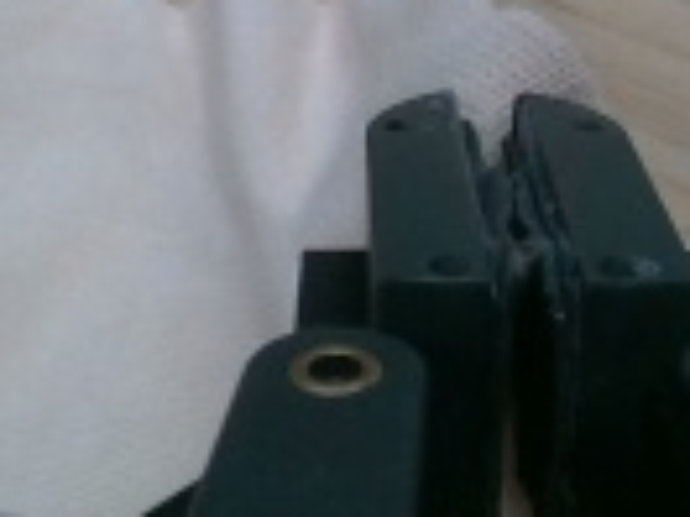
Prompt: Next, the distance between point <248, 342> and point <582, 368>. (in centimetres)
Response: 5.6

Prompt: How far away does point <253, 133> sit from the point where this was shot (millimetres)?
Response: 143

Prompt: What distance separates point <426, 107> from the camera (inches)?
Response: 4.1

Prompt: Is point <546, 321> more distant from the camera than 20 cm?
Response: No

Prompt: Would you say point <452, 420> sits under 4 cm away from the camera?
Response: No

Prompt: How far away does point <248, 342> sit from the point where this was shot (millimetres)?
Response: 127

